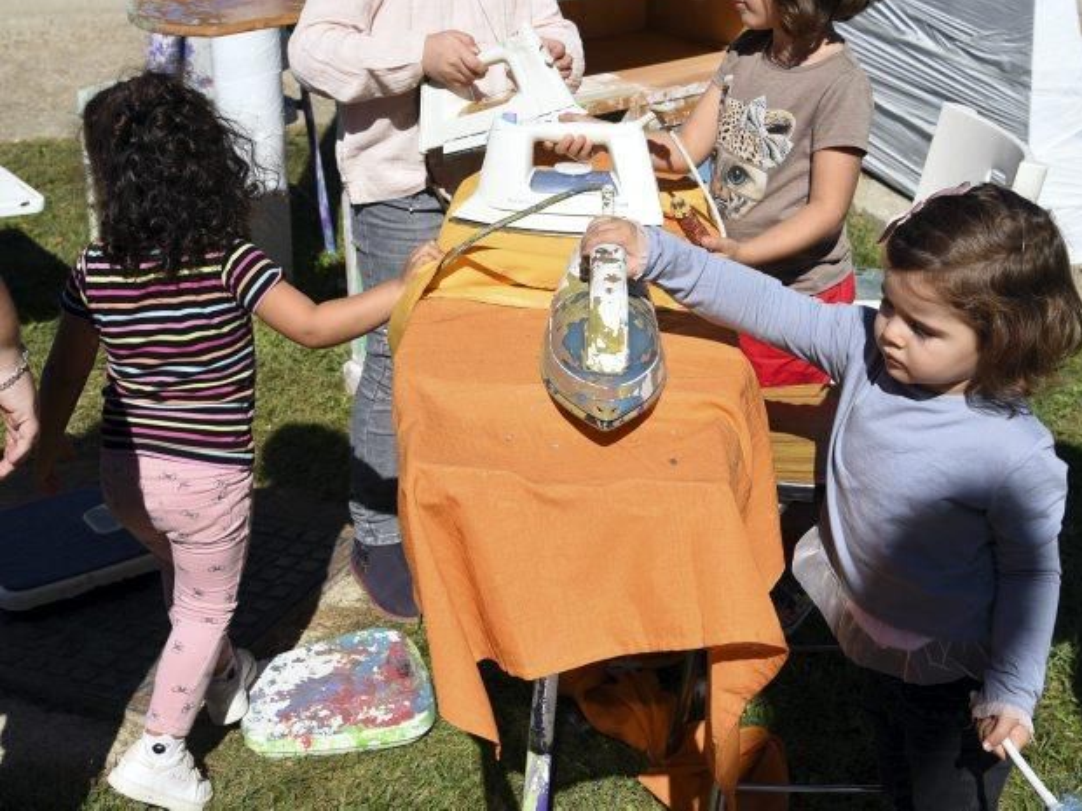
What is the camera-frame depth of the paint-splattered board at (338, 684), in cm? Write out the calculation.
Opposite edges: (241, 723), (434, 695)
Physical span across the line of sight ≈ 39.8 cm
Span in pixels = √((434 − 241)² + (723 − 695)²) = 195 px
Focal length ≈ 1460 px
Distance = focal length × physical span ÷ span in pixels = 1460 × 39.8 ÷ 195 = 298.0 cm
